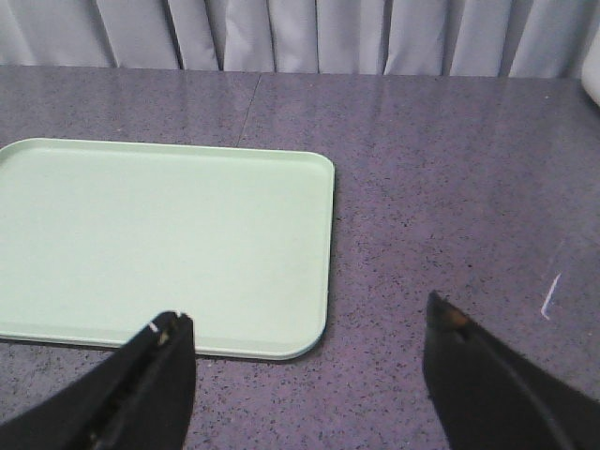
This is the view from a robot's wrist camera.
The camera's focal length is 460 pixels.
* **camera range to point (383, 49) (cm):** 67.7
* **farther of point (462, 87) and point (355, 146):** point (462, 87)
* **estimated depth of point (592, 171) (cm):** 50.0
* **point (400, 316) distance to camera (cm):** 35.5
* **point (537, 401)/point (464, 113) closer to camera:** point (537, 401)
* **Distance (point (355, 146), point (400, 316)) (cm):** 24.6
